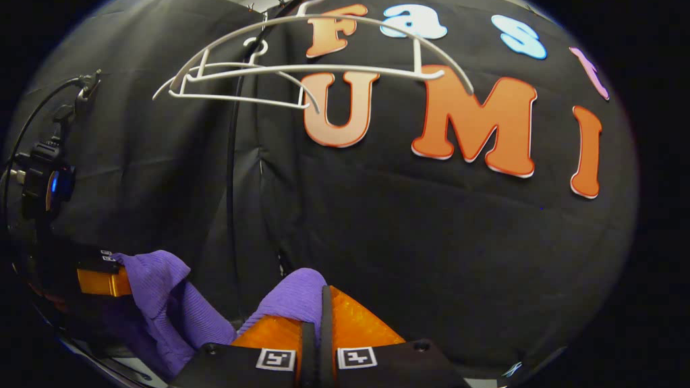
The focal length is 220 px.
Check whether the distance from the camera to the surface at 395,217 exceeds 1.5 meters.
No.
